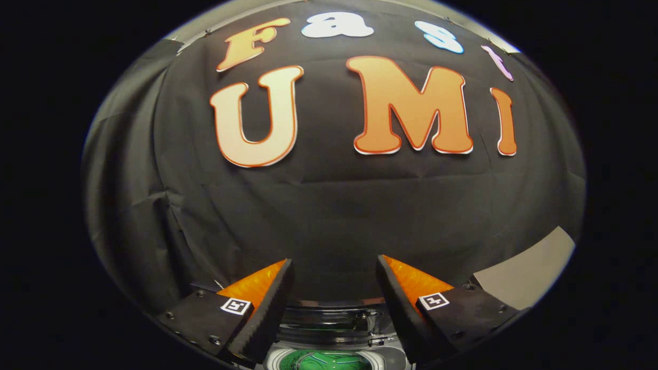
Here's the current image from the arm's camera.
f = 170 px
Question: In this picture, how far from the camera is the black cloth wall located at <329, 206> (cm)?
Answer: I'd say 47.4 cm.

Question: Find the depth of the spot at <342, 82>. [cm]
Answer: 38.3 cm or so.

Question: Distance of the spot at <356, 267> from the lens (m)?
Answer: 0.519 m.

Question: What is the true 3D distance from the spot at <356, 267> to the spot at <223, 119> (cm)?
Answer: It comes to 72.0 cm.

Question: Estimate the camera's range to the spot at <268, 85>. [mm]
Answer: It's 396 mm away.

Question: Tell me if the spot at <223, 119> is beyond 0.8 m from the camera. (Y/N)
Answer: N.

